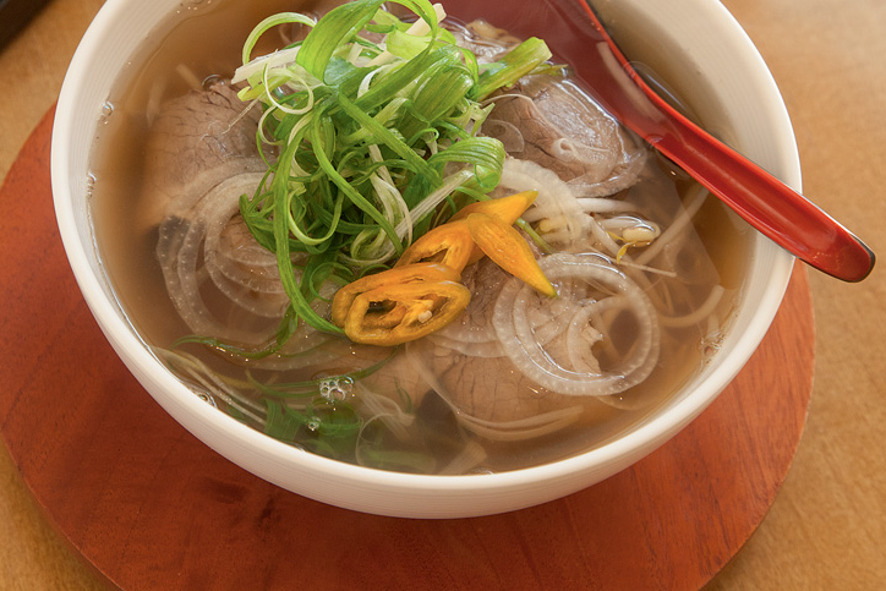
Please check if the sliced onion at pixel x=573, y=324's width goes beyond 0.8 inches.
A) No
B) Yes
B

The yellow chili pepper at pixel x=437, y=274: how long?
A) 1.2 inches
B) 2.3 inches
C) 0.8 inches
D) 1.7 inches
B

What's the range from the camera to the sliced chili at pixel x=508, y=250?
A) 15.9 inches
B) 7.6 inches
A

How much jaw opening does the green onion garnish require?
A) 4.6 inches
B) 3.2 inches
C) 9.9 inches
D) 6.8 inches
B

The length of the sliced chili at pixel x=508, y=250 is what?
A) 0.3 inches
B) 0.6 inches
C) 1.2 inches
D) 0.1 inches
C

